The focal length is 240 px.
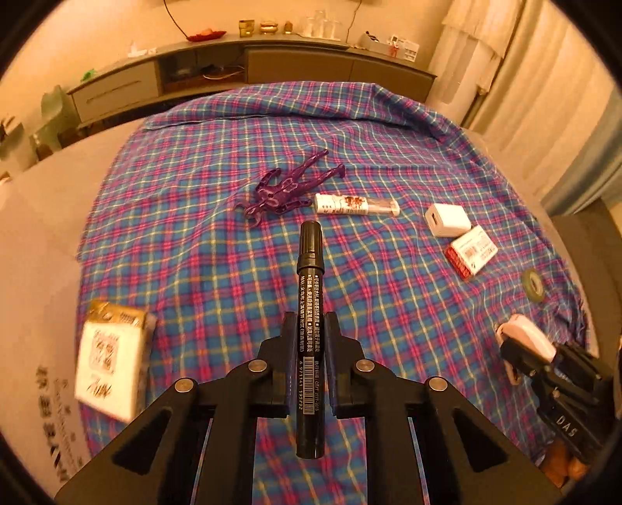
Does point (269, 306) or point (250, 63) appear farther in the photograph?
point (250, 63)

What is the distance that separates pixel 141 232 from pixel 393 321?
0.223m

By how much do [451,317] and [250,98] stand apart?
0.343 m

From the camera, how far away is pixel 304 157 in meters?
0.235

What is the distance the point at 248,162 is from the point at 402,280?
0.190 meters

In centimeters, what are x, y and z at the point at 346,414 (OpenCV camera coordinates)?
(1.3, 5.1, 6.5)

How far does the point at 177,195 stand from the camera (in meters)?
0.199

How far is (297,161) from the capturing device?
0.231m

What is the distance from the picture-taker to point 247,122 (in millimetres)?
281

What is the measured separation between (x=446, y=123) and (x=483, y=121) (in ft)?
5.328

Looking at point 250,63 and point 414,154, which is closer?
point 414,154

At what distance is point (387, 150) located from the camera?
11.20 inches

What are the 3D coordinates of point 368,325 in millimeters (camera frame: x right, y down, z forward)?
(43, 48, 160)

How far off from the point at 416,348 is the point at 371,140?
0.869 feet

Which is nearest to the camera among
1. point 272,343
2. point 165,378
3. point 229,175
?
point 272,343

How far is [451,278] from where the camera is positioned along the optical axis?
0.188 m

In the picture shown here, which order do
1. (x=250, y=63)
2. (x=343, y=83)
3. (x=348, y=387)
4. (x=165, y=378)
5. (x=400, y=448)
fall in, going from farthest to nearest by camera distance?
(x=250, y=63)
(x=343, y=83)
(x=165, y=378)
(x=348, y=387)
(x=400, y=448)

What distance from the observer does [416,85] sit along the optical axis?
112.1 cm

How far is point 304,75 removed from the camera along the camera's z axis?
1027 mm

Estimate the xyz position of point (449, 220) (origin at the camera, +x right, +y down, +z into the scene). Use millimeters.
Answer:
(139, -36, 204)

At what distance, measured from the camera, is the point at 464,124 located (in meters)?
1.366
